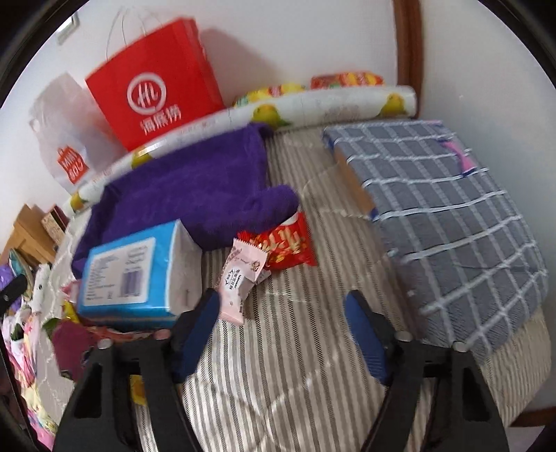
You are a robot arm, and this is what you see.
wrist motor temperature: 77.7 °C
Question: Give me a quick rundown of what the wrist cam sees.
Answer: A low surface covered in a striped beige cloth holds a dark blue cushion, a blue and white box and several snack packets. A grey checked cushion or folded fabric lies on the right, and a red panel stands at the back against a pale wall. Dark gripper parts stick in along the bottom edge.

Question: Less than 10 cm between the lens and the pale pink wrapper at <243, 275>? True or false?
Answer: False.

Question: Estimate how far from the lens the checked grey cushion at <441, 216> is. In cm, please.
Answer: 17.0 cm.

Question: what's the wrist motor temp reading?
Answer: 77.7 °C

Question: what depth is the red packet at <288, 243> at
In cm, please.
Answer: 19.1 cm.

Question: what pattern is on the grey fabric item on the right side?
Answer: Checked grid of pale lines

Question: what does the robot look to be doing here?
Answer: It looks like it's reaching to pick up or sort snack packets, though nothing is clearly grasped yet.

